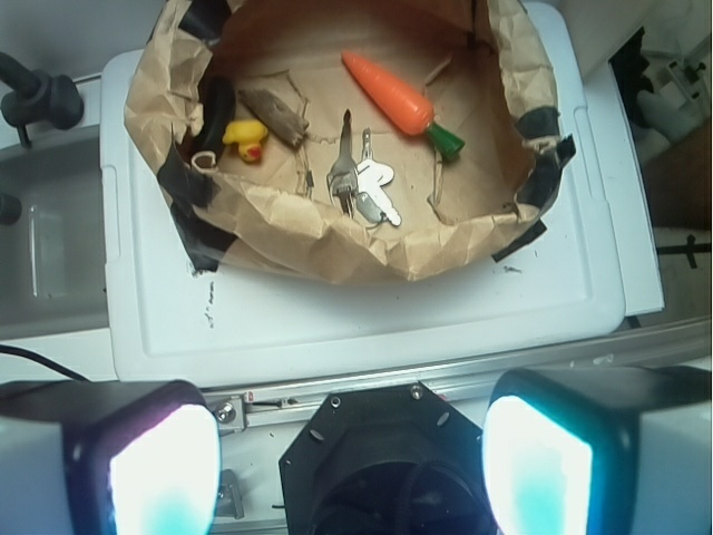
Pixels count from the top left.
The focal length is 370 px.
Determine the distance from the point at <136, 48> to the point at <66, 118>. Give it in metres.
0.089 m
camera to the point at <553, 114> longer than camera to the point at <206, 261>?
no
Is the point at <13, 190> nearer the camera than the point at <365, 273>, or is it the reverse?
the point at <365, 273>
